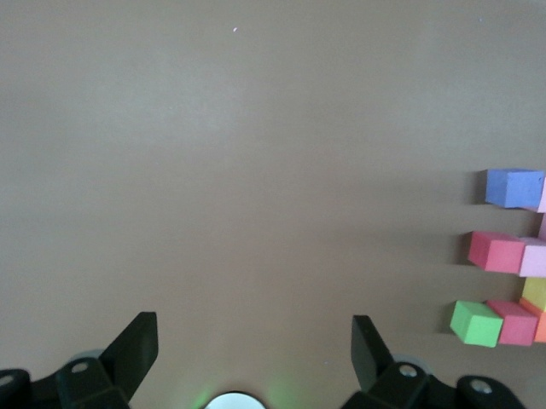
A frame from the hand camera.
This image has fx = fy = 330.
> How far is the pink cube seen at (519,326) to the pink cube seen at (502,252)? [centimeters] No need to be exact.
16
